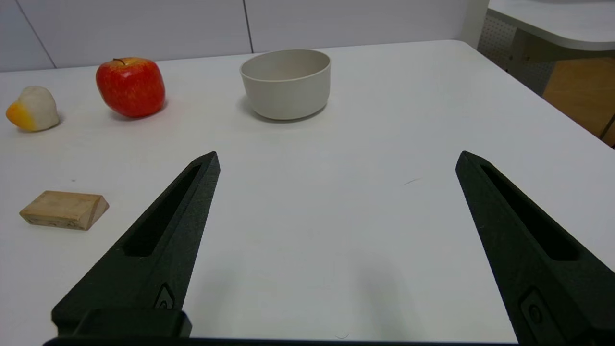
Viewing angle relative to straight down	52 degrees
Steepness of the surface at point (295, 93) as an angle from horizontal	78 degrees
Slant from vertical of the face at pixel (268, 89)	9 degrees
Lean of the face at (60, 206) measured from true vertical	87 degrees
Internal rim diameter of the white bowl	102 millimetres
